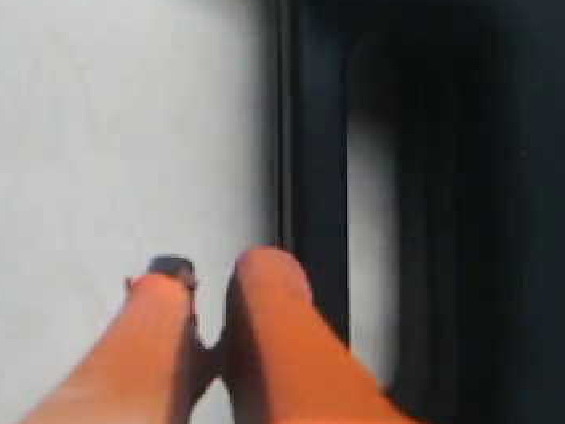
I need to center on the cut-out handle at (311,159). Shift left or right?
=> right
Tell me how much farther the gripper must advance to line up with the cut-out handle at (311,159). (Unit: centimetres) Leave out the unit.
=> 5.7
